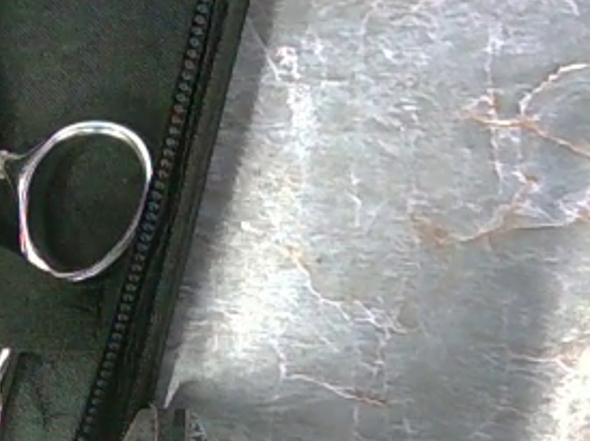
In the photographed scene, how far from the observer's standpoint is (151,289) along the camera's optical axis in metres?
0.142

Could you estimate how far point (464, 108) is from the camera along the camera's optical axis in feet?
0.457

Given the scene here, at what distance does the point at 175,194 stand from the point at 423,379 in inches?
2.02

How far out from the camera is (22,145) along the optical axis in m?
0.148

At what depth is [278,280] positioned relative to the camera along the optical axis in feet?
0.477

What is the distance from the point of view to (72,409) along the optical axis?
14.5cm

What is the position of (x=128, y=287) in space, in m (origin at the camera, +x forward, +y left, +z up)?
(0.140, 0.028, -0.011)

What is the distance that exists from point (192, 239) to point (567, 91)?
0.210 feet

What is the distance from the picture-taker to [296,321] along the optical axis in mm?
145

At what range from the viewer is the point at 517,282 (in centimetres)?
13.8

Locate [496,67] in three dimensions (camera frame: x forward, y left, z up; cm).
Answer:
(13.8, -3.1, 2.3)

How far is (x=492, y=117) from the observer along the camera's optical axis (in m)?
0.138

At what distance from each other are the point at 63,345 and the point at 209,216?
0.034 m

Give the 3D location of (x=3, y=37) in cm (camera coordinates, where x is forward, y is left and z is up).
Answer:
(14.9, 5.2, 3.3)

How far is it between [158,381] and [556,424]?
0.067 meters

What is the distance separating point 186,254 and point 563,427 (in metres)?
0.068

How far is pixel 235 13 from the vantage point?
0.471ft

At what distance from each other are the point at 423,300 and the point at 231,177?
0.125 ft
